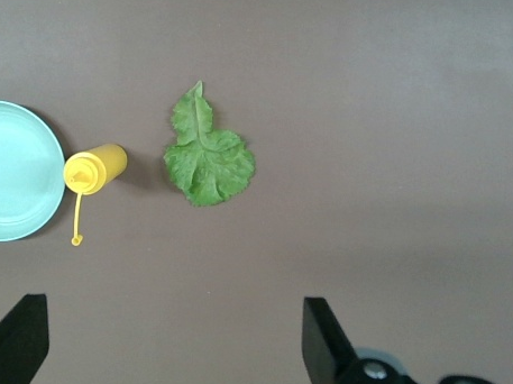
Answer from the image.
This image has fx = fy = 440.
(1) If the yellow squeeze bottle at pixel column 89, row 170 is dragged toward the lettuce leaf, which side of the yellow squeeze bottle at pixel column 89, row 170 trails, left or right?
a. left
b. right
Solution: a
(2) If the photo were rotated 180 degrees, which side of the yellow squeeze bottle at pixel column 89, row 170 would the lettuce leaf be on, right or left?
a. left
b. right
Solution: a
